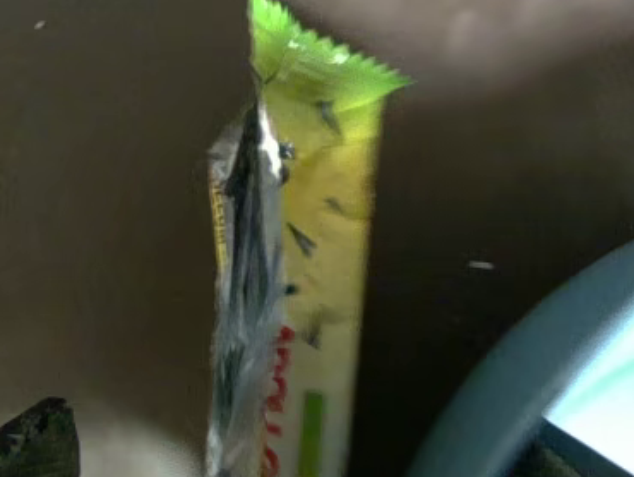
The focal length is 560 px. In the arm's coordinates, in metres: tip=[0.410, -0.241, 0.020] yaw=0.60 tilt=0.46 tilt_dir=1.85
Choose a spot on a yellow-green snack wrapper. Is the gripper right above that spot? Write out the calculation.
Yellow-green snack wrapper: at (317, 263)
Where the gripper would land: (251, 392)
Offset right in the image ~ 0.014 m
Offset up in the image ~ 0.026 m
Image right, in the arm's axes = (cos(yaw), sin(yaw)) = (cos(0.60), sin(0.60)) = (0.825, 0.565)
Image up, in the arm's axes = (-sin(yaw), cos(yaw)) = (-0.565, 0.825)
Move = offset right * image right + offset up * image up = 0.014 * (0.825, 0.565) + 0.026 * (-0.565, 0.825) = (-0.003, 0.029) m
Target = tip + move = (0.410, -0.241) + (-0.003, 0.029) = (0.407, -0.212) m
Distance to move = sqrt((-0.003)**2 + 0.029**2) = 0.029 m
Lined up (within 0.02 m)? 0.029 >= 0.02, so no
